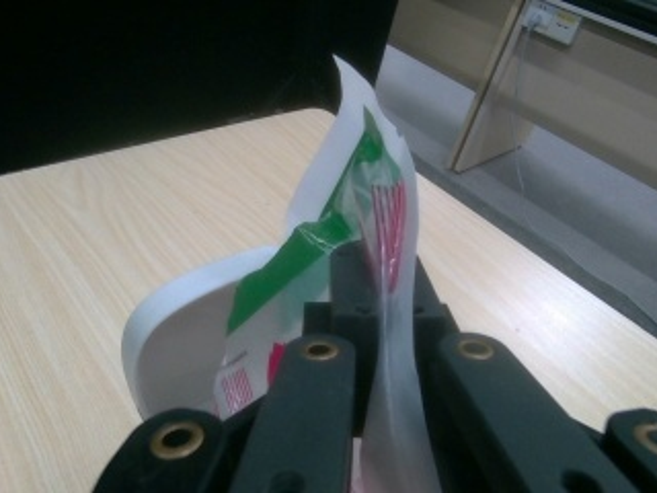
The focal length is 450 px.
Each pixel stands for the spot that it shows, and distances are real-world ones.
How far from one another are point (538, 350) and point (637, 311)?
1.409 meters

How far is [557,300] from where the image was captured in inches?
17.14

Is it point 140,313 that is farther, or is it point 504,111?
point 504,111

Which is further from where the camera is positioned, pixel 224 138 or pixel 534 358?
pixel 224 138

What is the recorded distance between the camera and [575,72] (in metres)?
1.423

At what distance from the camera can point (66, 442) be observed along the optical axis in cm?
26.0

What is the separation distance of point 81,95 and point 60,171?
1.302 feet

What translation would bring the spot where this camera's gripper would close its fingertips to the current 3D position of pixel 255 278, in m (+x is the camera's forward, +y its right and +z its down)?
(0.016, -0.029, 0.001)

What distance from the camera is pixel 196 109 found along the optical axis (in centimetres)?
93.6

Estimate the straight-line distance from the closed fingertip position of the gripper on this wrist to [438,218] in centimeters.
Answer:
40.2

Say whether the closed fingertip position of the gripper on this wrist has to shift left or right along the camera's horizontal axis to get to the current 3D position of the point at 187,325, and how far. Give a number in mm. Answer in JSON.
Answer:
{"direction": "left", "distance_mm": 53}

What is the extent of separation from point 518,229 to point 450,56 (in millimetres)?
709

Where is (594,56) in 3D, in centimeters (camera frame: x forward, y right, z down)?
(136.6, 81.8, -58.5)

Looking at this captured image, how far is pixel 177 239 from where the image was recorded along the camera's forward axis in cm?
39.7

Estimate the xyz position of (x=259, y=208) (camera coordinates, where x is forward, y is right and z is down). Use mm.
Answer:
(450, -69, -38)

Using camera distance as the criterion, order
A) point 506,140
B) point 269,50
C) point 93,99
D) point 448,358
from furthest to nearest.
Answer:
point 506,140 > point 269,50 > point 93,99 > point 448,358

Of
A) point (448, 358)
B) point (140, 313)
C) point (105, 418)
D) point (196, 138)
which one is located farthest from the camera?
point (196, 138)

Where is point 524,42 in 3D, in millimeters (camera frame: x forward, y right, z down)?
(1498, 662, -689)

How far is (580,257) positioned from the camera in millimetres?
1645

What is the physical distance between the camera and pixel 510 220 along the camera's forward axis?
5.685ft

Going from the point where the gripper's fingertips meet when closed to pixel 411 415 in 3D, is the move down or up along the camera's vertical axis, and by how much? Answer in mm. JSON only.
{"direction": "down", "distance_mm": 21}

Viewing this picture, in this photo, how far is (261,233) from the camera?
424 millimetres

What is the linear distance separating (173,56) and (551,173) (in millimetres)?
1803

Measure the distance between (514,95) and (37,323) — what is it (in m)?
1.672

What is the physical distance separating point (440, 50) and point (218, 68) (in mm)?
1107

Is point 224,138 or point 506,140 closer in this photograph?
point 224,138

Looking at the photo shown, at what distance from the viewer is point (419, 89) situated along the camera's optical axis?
95.10 inches
